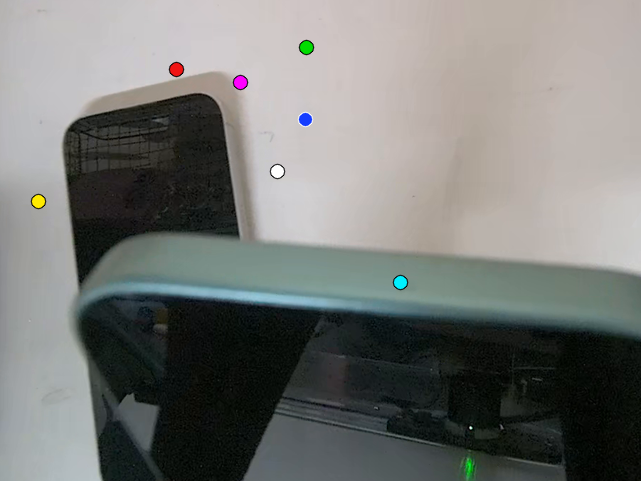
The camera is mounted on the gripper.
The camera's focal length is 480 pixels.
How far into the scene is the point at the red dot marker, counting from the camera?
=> 216 millimeters
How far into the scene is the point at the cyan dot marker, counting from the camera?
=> 46 millimeters
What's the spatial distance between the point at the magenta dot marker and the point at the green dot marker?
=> 32 millimeters
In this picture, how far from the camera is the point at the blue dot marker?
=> 203 millimeters
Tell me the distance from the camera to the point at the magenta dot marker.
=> 210 millimeters
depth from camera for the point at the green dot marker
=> 204 millimeters
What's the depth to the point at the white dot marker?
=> 205 millimeters
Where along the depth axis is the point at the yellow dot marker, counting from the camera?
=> 228 millimeters
